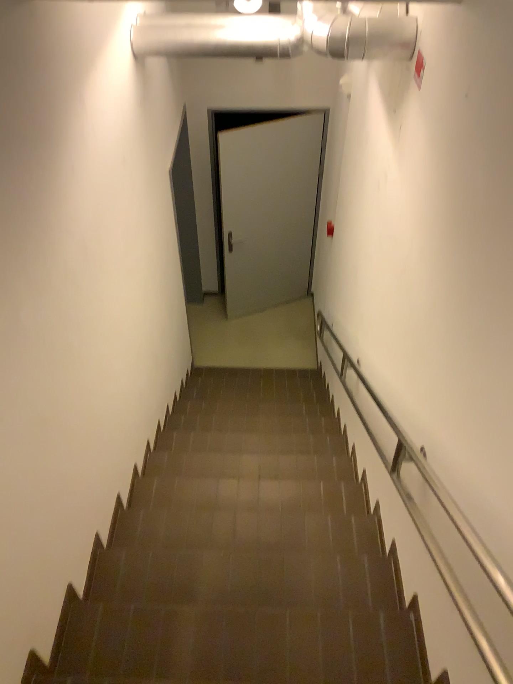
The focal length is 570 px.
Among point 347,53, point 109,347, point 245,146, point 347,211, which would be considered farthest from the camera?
point 245,146

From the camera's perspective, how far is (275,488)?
9.65ft

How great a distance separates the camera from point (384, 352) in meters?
2.47

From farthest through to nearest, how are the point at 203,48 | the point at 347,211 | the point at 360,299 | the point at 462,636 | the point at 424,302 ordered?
the point at 347,211, the point at 360,299, the point at 203,48, the point at 424,302, the point at 462,636

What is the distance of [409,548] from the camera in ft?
6.46

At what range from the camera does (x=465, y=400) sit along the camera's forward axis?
145cm

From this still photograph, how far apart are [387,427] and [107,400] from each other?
1.19 metres

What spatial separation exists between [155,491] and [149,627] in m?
1.10

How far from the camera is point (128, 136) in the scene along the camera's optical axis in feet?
9.04

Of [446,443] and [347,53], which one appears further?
[347,53]

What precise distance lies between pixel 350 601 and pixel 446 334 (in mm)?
1033

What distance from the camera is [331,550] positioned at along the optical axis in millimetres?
2297

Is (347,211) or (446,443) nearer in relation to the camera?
(446,443)

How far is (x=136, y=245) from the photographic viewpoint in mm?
2930

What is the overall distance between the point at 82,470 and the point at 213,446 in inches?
59.9

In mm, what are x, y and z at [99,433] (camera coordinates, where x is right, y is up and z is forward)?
(-634, -397, 2293)

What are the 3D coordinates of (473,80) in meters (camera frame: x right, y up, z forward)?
(0.55, 0.65, 1.44)

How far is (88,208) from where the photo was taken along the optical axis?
6.92ft

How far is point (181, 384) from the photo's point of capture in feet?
15.2

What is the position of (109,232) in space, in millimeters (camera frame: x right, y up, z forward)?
(-622, 436, 2412)

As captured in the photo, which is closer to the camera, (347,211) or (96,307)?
(96,307)

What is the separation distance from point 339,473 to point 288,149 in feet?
9.40

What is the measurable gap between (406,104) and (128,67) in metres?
1.40
